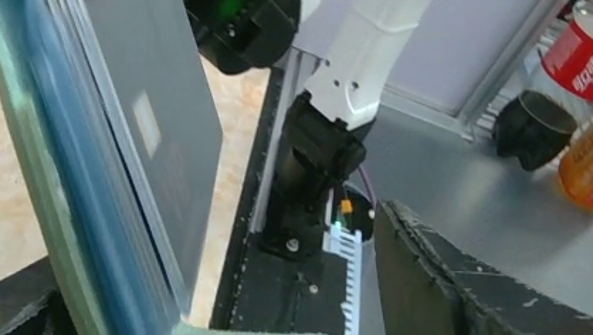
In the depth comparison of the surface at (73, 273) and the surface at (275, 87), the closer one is the surface at (73, 273).
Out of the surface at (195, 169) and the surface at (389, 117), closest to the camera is the surface at (195, 169).
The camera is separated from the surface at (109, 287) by 9 centimeters.
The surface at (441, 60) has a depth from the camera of 93 centimeters.
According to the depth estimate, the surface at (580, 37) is 82 centimeters from the camera.
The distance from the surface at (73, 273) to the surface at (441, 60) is 90 centimeters.
